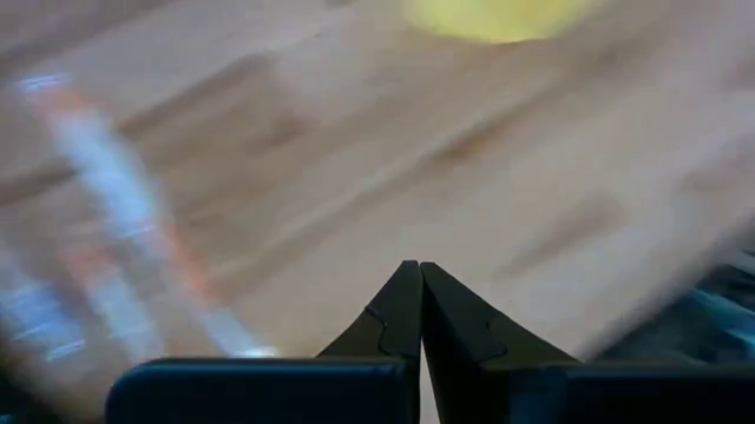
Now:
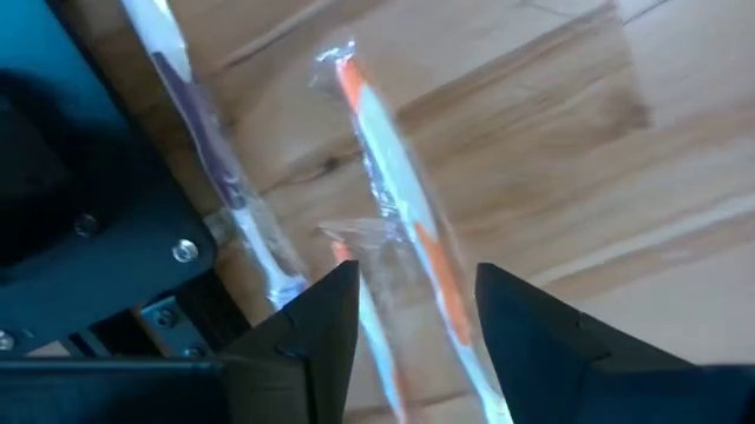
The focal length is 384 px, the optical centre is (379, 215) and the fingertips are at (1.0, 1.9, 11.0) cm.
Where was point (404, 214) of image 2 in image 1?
[132, 210]
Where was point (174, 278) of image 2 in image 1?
out of view
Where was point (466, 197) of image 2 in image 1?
[185, 191]
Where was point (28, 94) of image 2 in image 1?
out of view
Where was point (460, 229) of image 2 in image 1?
[186, 219]
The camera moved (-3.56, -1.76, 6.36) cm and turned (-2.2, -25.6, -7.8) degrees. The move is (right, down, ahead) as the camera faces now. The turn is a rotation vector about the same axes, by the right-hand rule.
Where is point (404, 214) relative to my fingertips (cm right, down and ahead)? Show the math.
Match in image 1: (132, 210)
Lens distortion: small
Without the rotation = (132, 210) rotated by (2.2, 25.6, 7.8) degrees = (333, 179)
Disparity in x = 333 - 404 = -71 px
Pixels from centre = 333 - 379 = -46 px
Depth = (focal length · move right - pixels from centre · move ahead) / disparity = (384 · (-3.56) - (-46) · 6.36) / (-71) = (-1367.04 - (-292.56)) / (-71) = -1074.48 / (-71) = 15.1 cm
Right of the camera = (x - centre x) · depth / focal length = (404 - 379) · 15.1 / 384 = 1.0 cm
Down from the camera = (y - centre y) · depth / focal length = (214 - 215) · 15.1 / 384 = 0.0 cm
From the fingertips = (right, down, depth) - fingertips = (1.0, 0.0, 15.1) - (1.0, 1.9, 11.0) = (0.0, -1.9, 4.1) cm
Between the fingers? no
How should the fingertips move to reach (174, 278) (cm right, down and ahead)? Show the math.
Match in image 1: out of view, so can't triangulate
Depth by eye ≈ 13.7 cm
Right of the camera = (x - centre x) · depth / focal length = (174 - 379) · 13.7 / 384 = -7.3 cm
Down from the camera = (y - centre y) · depth / focal length = (278 - 215) · 13.7 / 384 = 2.2 cm
From the fingertips = (right, down, depth) - fingertips = (-7.3, 2.2, 13.7) - (1.0, 1.9, 11.0) = (-8.3, 0.3, 2.7) cm
Between the fingers? no
